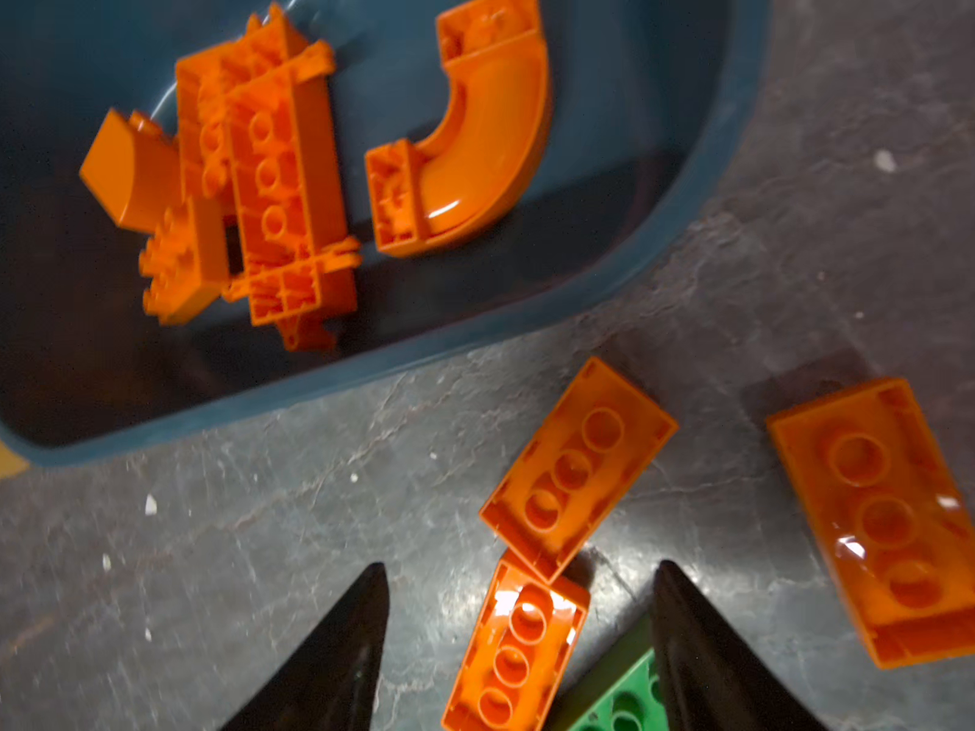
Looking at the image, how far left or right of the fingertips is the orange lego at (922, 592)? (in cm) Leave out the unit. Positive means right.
+10.3

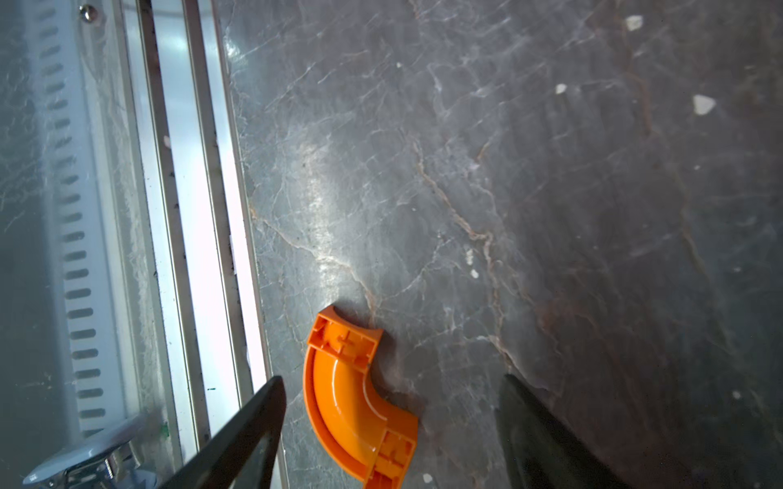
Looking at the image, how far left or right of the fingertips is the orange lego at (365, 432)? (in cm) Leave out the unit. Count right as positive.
-1.1

